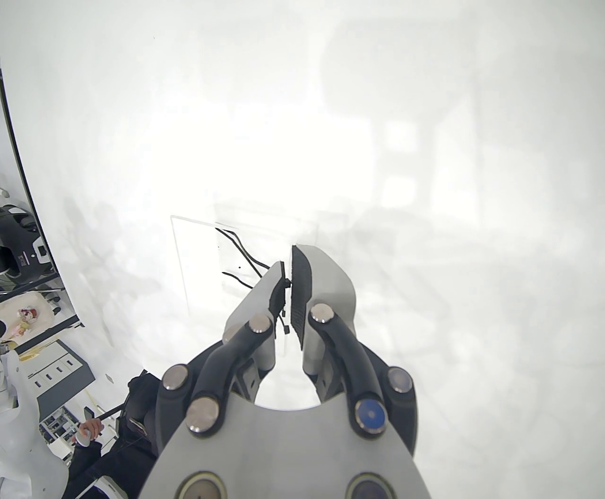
- Check the photo: how much farther is point x=74, y=238 than point x=238, y=374?
- 24.7 cm
- What distance is point x=86, y=85 from the camera at?
- 19.9 cm
- Which one is closer up, point x=298, y=375 or point x=135, y=446?
- point x=298, y=375
- Give the depth of point x=292, y=146 relative to the camera.
- 14.9 cm
- What depth does the camera see point x=511, y=263 at?
- 12.4 cm
- Report the point-to-point distance between point x=238, y=374 and point x=511, y=263.
- 15.3 cm
- Now find how far point x=74, y=238 is from point x=298, y=375.
- 36.4 cm
- If you measured straight from point x=135, y=446 to point x=86, y=85 with a ruler, what would you get?
- 133.8 cm
